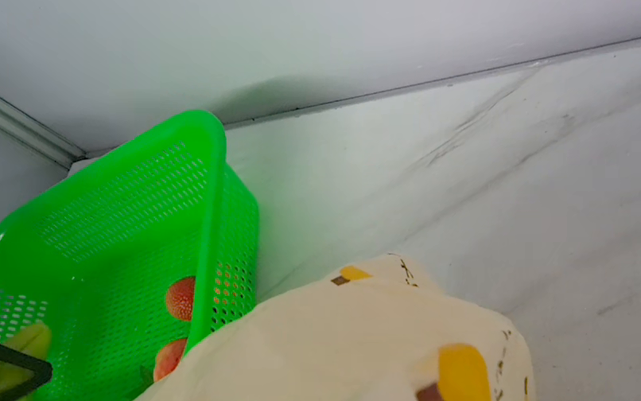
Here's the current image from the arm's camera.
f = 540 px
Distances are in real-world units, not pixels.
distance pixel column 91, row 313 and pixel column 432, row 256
0.409m
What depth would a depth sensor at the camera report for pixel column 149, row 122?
0.716m
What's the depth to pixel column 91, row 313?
0.613m
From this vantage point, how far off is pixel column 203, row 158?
0.503m
